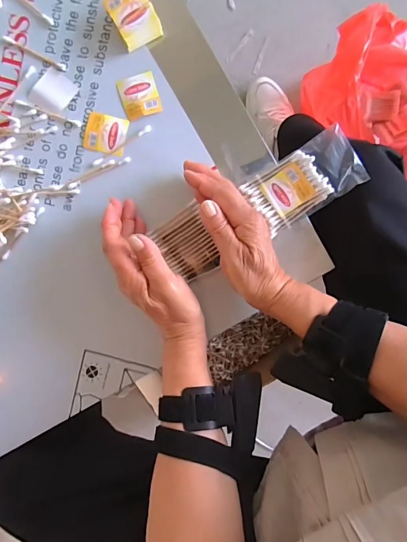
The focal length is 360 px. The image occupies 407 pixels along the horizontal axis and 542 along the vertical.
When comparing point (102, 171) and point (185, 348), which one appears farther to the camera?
point (102, 171)

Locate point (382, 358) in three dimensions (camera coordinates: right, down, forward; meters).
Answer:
(0.139, 0.068, 0.282)

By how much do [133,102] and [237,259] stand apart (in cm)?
20.8

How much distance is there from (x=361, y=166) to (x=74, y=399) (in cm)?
40.0

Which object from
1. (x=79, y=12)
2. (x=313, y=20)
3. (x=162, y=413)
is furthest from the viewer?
(x=313, y=20)

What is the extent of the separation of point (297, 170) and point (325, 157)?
0.029 metres

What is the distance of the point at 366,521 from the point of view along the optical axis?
0.716 ft

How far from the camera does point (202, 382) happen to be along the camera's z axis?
32.9 cm

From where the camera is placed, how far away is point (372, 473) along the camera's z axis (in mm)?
285

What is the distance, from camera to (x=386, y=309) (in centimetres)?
35.6

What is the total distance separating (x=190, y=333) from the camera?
332 mm

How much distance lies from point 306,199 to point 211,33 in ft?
2.088

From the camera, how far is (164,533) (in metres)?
0.273

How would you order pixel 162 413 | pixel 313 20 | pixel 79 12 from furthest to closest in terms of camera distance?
pixel 313 20, pixel 79 12, pixel 162 413

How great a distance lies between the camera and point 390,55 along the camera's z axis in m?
0.583

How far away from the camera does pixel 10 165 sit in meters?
0.380

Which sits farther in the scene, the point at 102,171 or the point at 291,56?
the point at 291,56

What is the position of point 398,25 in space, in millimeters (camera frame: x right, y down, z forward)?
(331, -417, 596)

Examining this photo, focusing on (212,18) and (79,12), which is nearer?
(79,12)

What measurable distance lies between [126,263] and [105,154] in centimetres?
13.6

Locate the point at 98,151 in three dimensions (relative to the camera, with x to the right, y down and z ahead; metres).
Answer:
(-0.113, -0.130, 0.380)

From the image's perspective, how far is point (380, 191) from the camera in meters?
0.354

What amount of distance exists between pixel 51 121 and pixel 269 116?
1.590ft
